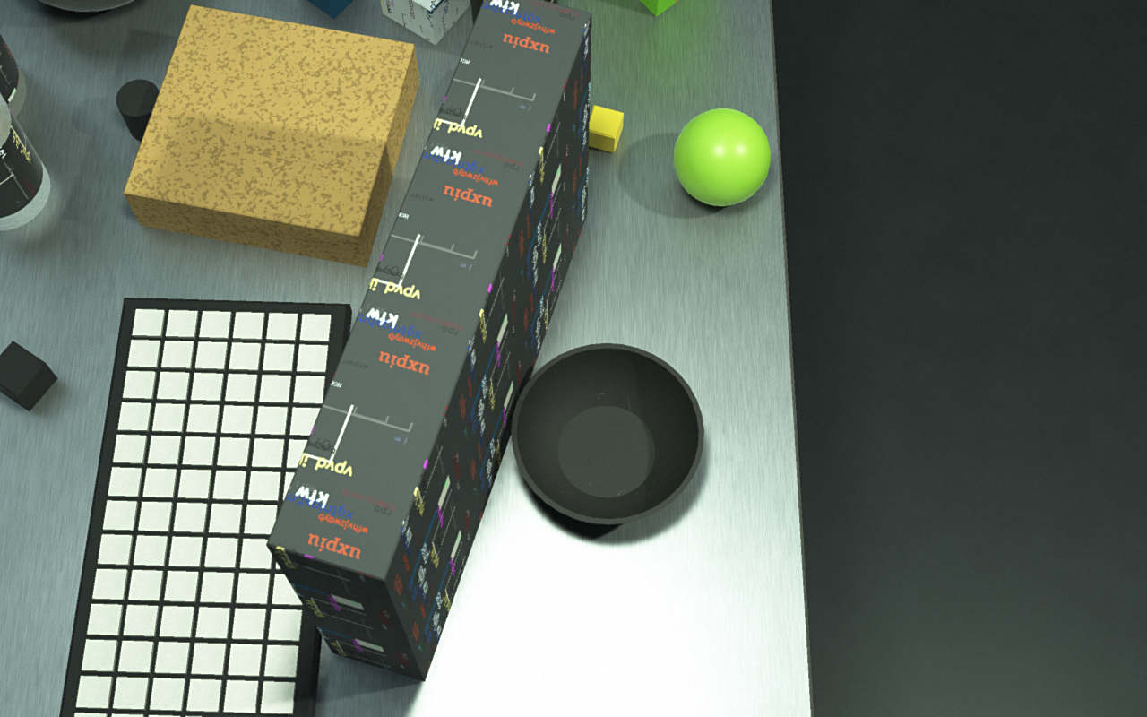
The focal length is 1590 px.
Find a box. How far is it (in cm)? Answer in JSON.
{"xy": [275, 135], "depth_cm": 92.2}
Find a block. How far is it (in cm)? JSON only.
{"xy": [24, 375], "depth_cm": 88.1}
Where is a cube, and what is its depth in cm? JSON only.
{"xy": [605, 128], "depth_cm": 95.1}
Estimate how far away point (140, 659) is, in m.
0.827
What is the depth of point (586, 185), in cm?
91.0
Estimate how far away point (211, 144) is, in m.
0.920
